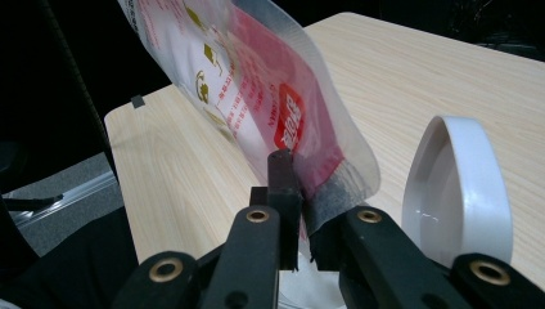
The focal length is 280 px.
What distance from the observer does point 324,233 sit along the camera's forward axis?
8.0 centimetres

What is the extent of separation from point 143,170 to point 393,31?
1.730 ft

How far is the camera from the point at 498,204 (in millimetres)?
81

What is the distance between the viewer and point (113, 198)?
1179mm

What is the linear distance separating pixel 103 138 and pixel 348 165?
0.463m

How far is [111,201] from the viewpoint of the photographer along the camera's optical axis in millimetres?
1170

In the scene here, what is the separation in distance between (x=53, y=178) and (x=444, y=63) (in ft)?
5.298

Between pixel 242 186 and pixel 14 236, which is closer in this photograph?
pixel 242 186

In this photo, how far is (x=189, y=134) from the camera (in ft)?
1.407

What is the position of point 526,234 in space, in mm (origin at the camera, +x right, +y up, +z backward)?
(220, -70, -240)

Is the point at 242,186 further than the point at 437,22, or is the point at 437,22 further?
the point at 437,22

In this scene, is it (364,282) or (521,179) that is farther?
(521,179)

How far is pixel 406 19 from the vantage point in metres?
1.389

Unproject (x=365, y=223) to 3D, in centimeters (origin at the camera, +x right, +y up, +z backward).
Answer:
(2.4, -1.8, -7.1)

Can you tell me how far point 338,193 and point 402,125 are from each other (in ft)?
1.069

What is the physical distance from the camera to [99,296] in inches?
13.34

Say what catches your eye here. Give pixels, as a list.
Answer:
- pouch [257,97]
- lid [456,187]

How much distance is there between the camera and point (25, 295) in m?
0.332
